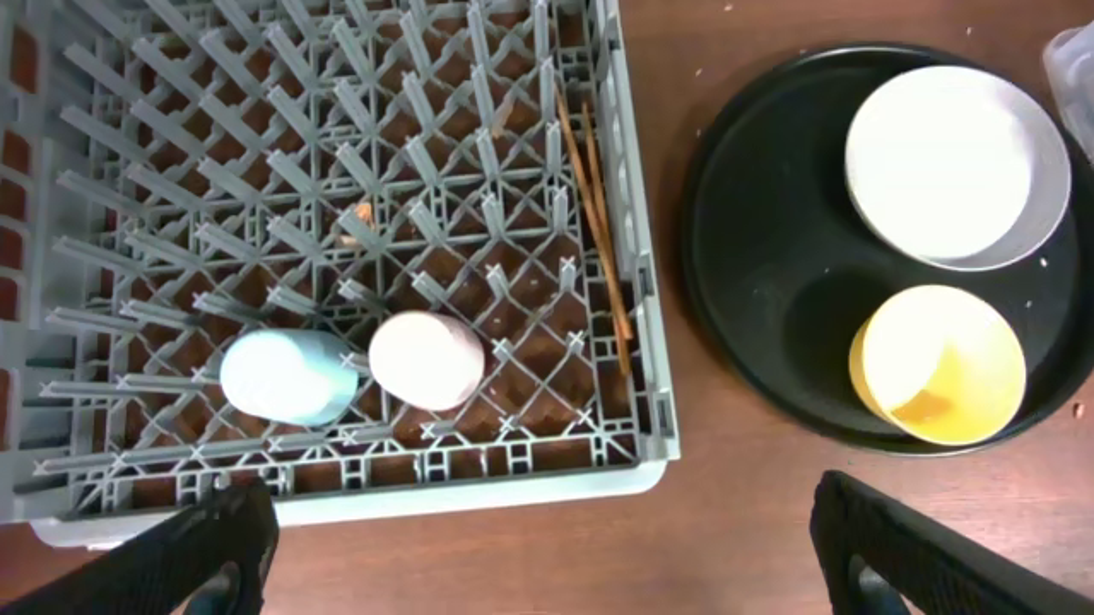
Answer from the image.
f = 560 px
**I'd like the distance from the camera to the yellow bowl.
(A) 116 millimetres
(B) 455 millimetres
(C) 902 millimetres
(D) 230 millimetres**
(B) 455 millimetres

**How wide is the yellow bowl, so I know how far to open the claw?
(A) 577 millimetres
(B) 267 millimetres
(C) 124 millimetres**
(C) 124 millimetres

